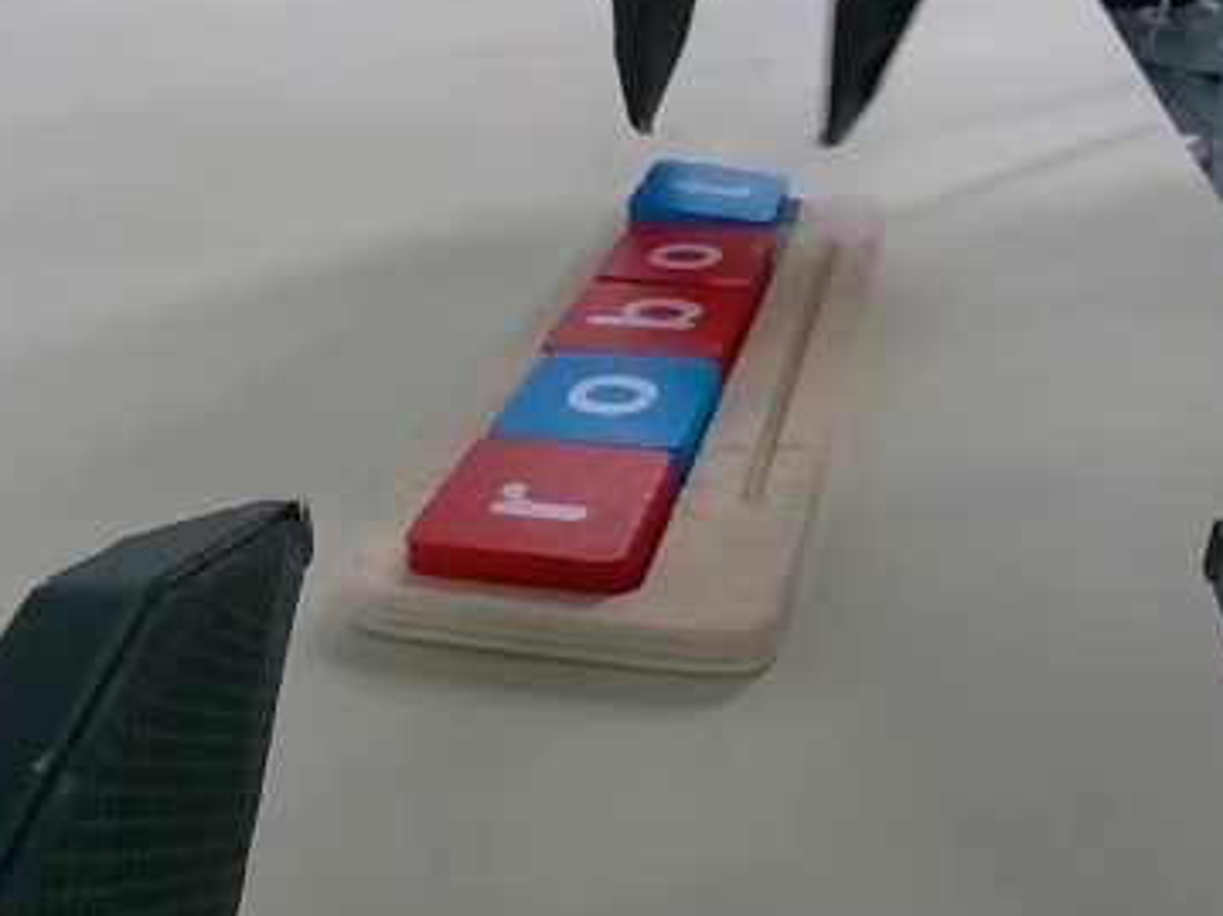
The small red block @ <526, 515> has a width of 3.3 centimeters.
